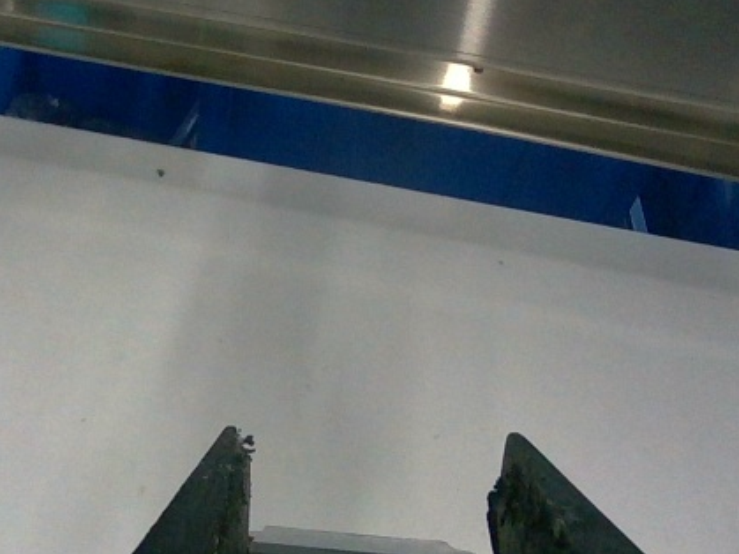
1. Compute the depth of the spot at pixel (13, 546) in camera coordinates. Measure in centimetres. Answer in JSON.
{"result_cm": 26}
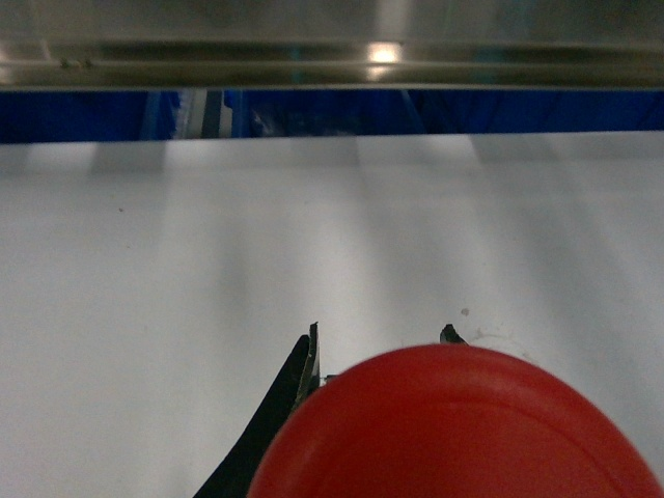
2. Compute the depth of the spot at pixel (230, 419) in camera coordinates. Measure in centimetres. Answer in JSON.
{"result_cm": 24}
